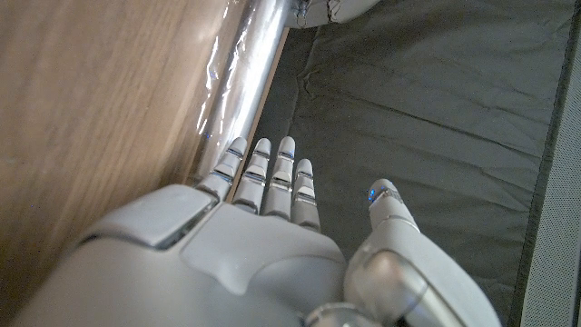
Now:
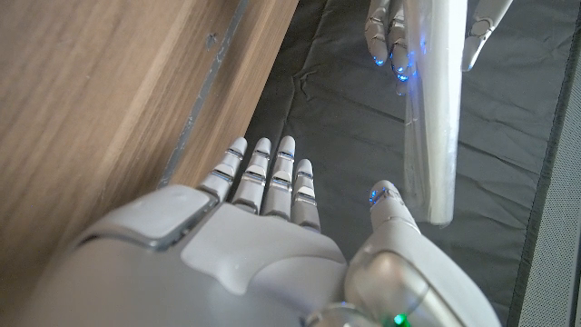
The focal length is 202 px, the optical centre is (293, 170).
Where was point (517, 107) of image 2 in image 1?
[518, 93]
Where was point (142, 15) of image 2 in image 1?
[180, 52]
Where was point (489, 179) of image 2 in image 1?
[492, 165]
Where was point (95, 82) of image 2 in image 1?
[149, 114]
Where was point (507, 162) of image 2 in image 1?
[509, 147]
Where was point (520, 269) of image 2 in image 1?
[524, 250]
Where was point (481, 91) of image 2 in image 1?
[482, 79]
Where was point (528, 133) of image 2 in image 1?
[530, 118]
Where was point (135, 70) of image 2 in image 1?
[175, 98]
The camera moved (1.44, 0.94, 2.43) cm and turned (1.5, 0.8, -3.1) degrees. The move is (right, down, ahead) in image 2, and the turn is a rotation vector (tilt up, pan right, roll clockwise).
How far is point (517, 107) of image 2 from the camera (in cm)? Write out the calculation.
Match in image 1: (518, 93)
Lens distortion: small
Corrected for the turn = (518, 93) rotated by (-1.5, -0.8, 3.1) degrees = (513, 112)
Parallax in y = 112 − 107 = 5 px, too small to triangulate
Depth by eye ≈ 60.0 cm
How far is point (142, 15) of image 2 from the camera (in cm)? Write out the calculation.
Match in image 1: (180, 52)
Lens distortion: small, but non-square pixels can throw off triangulation
Depth by eye ≈ 13.3 cm
